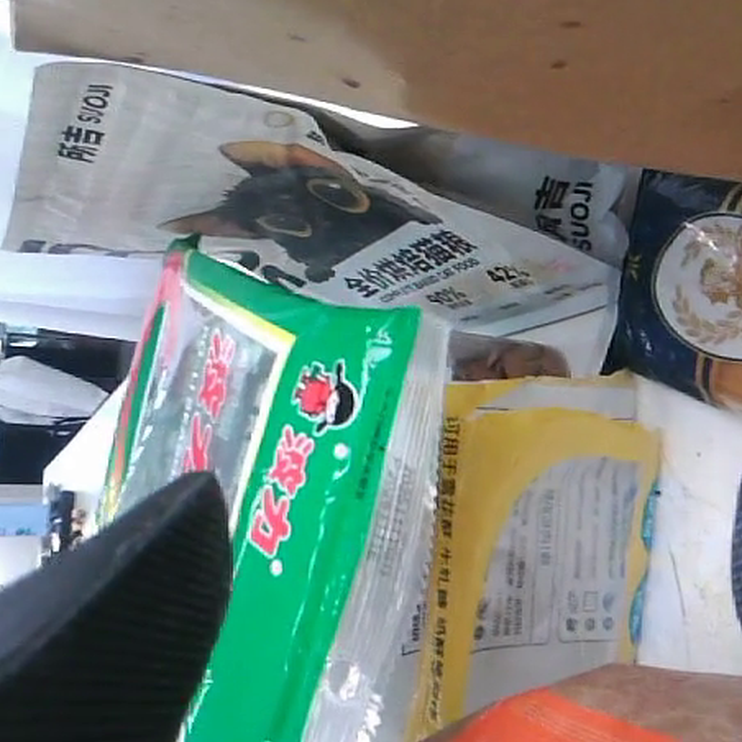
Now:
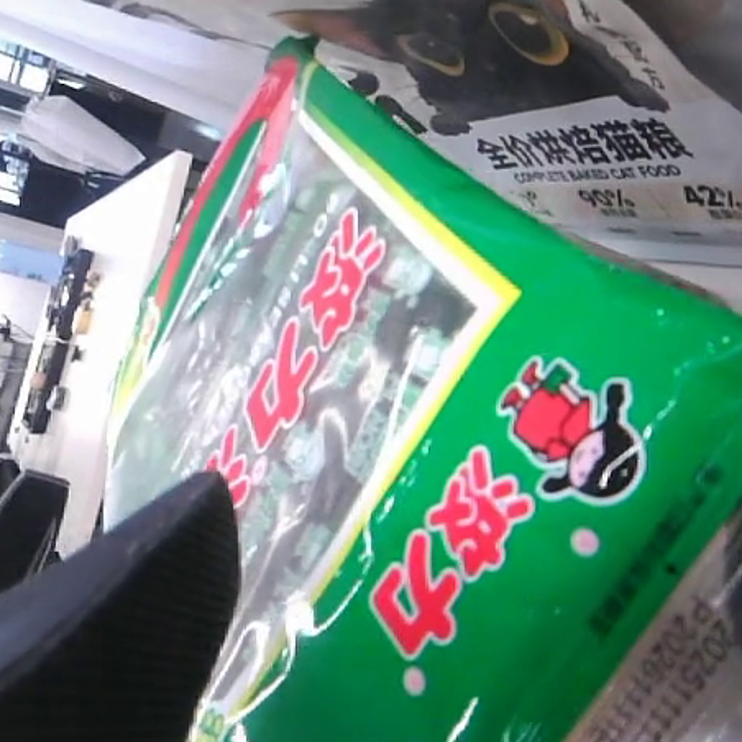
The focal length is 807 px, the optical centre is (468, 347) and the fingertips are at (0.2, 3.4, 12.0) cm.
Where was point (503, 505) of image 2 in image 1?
[301, 449]
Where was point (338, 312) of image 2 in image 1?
[218, 396]
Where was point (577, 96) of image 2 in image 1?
[389, 228]
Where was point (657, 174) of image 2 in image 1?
[466, 267]
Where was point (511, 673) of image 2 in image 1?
[321, 537]
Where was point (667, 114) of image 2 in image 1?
[444, 224]
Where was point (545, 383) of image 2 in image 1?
[310, 377]
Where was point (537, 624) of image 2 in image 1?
[329, 507]
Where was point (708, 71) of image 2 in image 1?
[461, 188]
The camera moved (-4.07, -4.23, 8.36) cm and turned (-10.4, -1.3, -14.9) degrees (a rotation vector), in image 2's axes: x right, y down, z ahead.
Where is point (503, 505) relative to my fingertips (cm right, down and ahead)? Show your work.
In image 1: (301, 449)
Lens distortion: small
With the camera's turn undone = (301, 449) rotated by (10.4, 1.3, 14.9) degrees = (319, 260)
Shift in y = 260 - 505 = -245 px
Pixels from centre = 260 - 347 = -87 px
Depth = (focal length * move down - pixels from centre * move ahead) / shift = (807 * (-4.23) - (-87) * 8.36) / (-245) = (-3413.61 - (-727.32)) / (-245) = -2686.29 / (-245) = 11.0 cm
Right of the camera = (x - centre x) * depth / focal length = (503 - 468) * 11.0 / 807 = 0.5 cm
Down from the camera = (y - centre y) * depth / focal length = (505 - 347) * 11.0 / 807 = 2.2 cm
Offset = (right, down, depth) - fingertips = (0.5, 2.2, 11.0) - (0.2, 3.4, 12.0) = (0.3, -1.2, -1.0) cm
Between the fingers? maybe
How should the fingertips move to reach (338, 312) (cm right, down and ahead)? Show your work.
In image 1: (218, 396)
Lens distortion: small
With the camera's turn undone = (218, 396) rotated by (10.4, 1.3, 14.9) degrees = (250, 187)
Shift in y = 187 - 312 = -125 px
Pixels from centre = 187 - 347 = -160 px
Depth = (focal length * move down - pixels from centre * move ahead) / shift = (807 * (-4.23) - (-160) * 8.36) / (-125) = (-3413.61 - (-1337.6)) / (-125) = -2076.01 / (-125) = 16.6 cm
Right of the camera = (x - centre x) * depth / focal length = (338 - 468) * 16.6 / 807 = -2.7 cm
Down from the camera = (y - centre y) * depth / focal length = (312 - 347) * 16.6 / 807 = -0.7 cm
Offset = (right, down, depth) - fingertips = (-2.7, -0.7, 16.6) - (0.2, 3.4, 12.0) = (-2.9, -4.1, 4.6) cm
Between the fingers? no
